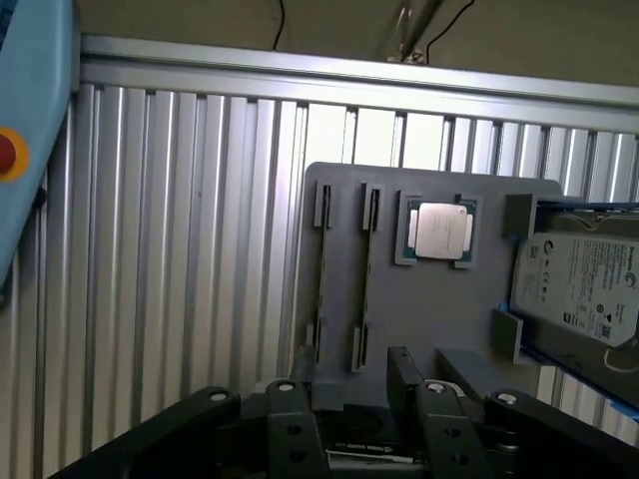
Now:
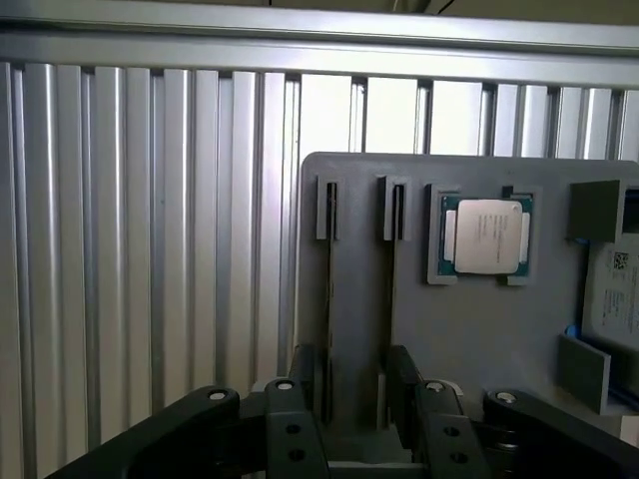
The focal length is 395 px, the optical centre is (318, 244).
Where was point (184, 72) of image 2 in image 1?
[221, 97]
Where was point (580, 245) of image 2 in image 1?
[512, 241]
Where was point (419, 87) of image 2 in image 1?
[397, 116]
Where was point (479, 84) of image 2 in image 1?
[442, 117]
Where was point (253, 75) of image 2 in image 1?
[272, 102]
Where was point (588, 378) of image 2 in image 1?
[508, 337]
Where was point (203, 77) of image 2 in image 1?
[235, 102]
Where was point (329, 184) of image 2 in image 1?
[325, 186]
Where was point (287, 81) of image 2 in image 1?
[297, 107]
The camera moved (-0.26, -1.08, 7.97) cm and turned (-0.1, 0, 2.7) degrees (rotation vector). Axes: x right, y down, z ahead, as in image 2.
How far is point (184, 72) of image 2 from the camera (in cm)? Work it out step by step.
In image 1: (221, 97)
Lens distortion: small
With the camera's turn undone = (221, 97) rotated by (0.1, 0, -2.7) degrees = (214, 101)
Parallax in x = 214 - 184 = 30 px
Pixels from centre = 214 - 318 = -104 px
Depth = (focal length * move right - pixels from centre * move ahead) / parallax = (395 * (-0.26) - (-104) * 7.97) / 30 = (-102.7 - (-828.88)) / 30 = 726.18 / 30 = 24.2 cm
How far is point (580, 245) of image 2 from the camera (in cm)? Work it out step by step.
In image 1: (512, 241)
Lens distortion: small
With the camera's turn undone = (512, 241) rotated by (0.1, 0, -2.7) degrees = (512, 231)
Parallax in x = 512 - 580 = -68 px
Pixels from centre = 512 - 318 = 194 px
Depth = (focal length * move right - pixels from centre * move ahead) / parallax = (395 * (-0.26) - 194 * 7.97) / (-68) = (-102.7 - 1546.18) / (-68) = -1648.88 / (-68) = 24.2 cm
